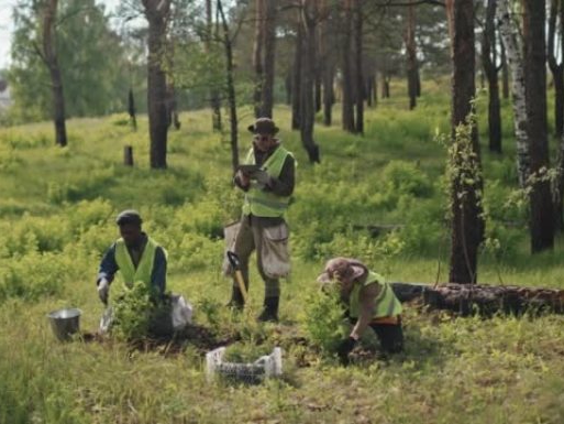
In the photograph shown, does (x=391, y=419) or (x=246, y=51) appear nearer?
(x=391, y=419)

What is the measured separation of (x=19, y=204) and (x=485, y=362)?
48.9 feet

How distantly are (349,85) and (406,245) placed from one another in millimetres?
15372

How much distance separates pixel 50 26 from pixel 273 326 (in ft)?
75.5

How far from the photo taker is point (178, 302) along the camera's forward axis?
734 cm

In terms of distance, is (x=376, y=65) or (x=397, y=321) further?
(x=376, y=65)

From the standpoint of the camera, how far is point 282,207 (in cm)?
763

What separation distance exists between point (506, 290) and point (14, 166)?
1849 cm

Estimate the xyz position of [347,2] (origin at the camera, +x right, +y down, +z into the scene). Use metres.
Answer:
(2.18, -6.92, 25.94)

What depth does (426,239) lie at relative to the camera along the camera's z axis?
11516 millimetres

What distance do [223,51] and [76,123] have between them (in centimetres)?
2976

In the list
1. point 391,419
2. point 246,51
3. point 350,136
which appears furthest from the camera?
point 246,51

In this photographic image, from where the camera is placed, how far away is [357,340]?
6.41 metres

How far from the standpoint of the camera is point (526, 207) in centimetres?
1353

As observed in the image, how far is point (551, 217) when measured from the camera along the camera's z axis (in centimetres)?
1118

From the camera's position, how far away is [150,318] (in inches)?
278

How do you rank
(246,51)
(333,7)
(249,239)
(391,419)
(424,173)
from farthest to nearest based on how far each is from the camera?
1. (246,51)
2. (333,7)
3. (424,173)
4. (249,239)
5. (391,419)

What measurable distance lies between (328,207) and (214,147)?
38.4ft

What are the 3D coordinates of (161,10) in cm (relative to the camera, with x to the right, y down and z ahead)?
(-328, -547, 2106)

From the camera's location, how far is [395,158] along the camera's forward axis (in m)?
22.0

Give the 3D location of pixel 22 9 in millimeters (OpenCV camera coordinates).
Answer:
(-9972, -7779, 29591)

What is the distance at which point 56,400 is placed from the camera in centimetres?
527

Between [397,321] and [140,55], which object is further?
[140,55]
